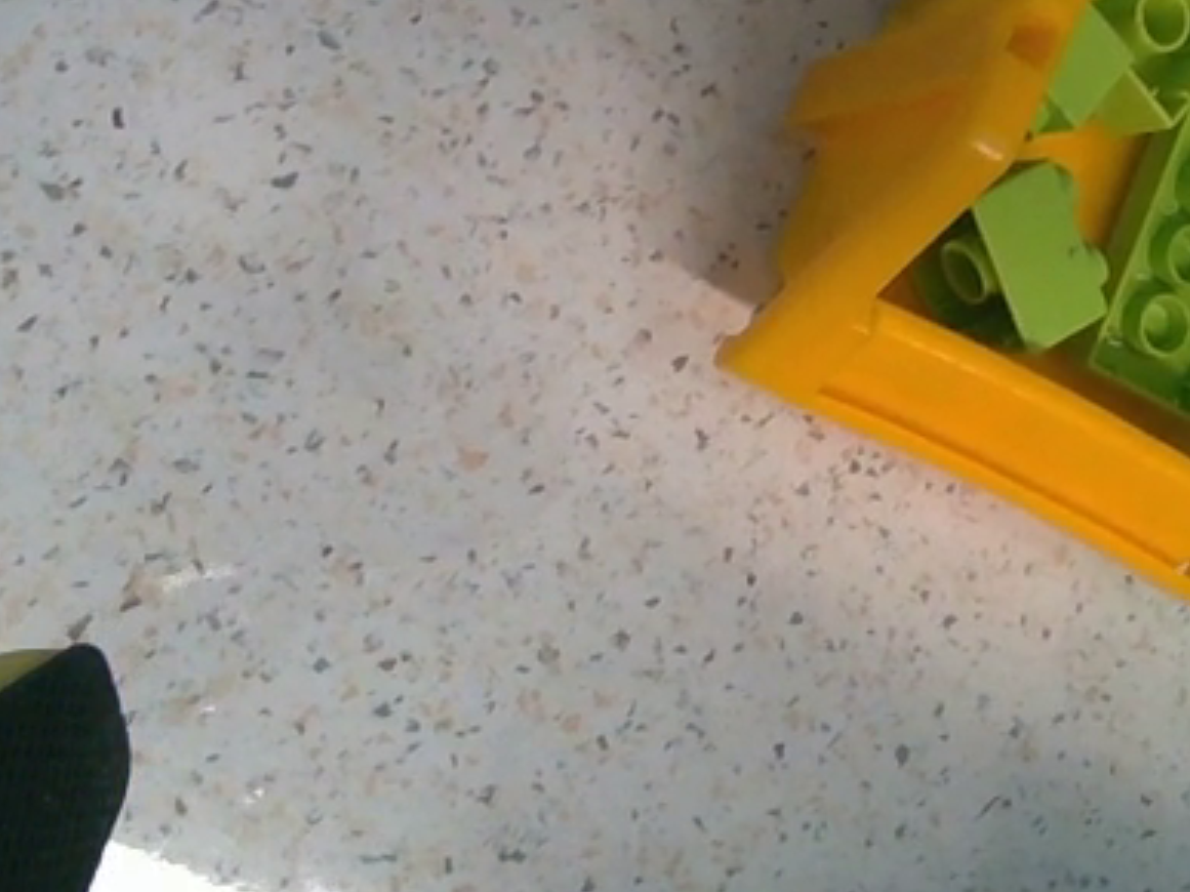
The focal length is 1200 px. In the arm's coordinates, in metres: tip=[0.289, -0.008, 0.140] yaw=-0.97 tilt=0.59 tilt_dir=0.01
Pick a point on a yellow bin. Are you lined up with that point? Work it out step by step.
Yellow bin: at (1003, 419)
Where the gripper would land: (449, 474)
Gap right in the image: about 0.088 m
Gap up in the image: about 0.011 m
Image right, in the arm's axes = (cos(yaw), sin(yaw)) = (cos(-0.97), sin(-0.97)) = (0.565, -0.825)
Image up, in the arm's axes = (-sin(yaw), cos(yaw)) = (0.825, 0.565)
Move = gap right * image right + gap up * image up = 0.088 * (0.565, -0.825) + 0.011 * (0.825, 0.565) = (0.059, -0.066) m
New position = tip + move = (0.289, -0.008) + (0.059, -0.066) = (0.348, -0.074) m
Length of the move = sqrt(0.059^2 + (-0.066)^2) = 0.089 m
Lined up (within 0.02 m)? 0.089 >= 0.02, so no
